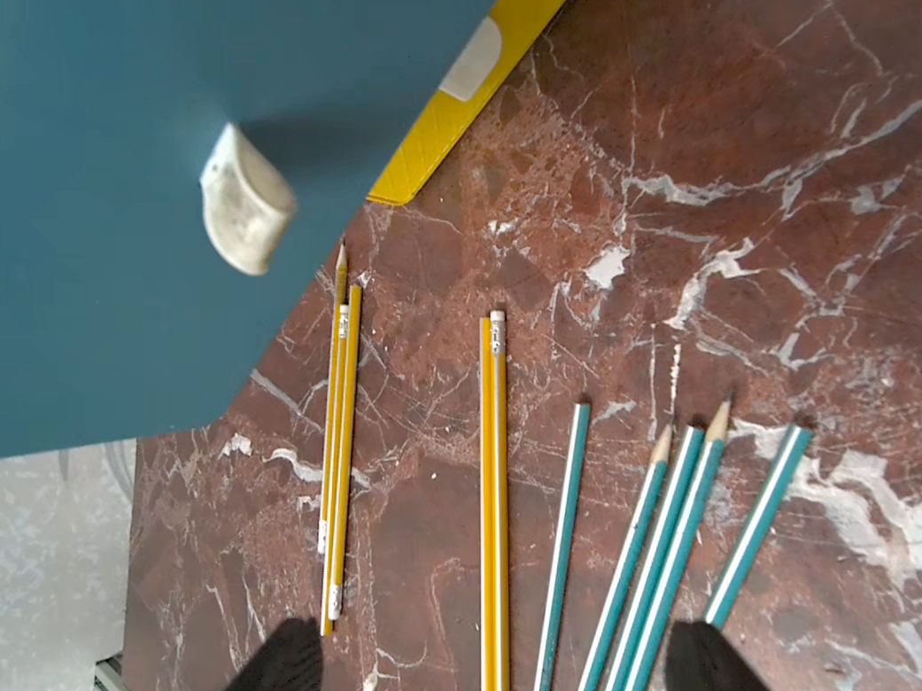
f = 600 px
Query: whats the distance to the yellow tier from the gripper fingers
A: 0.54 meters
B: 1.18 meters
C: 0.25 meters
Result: C
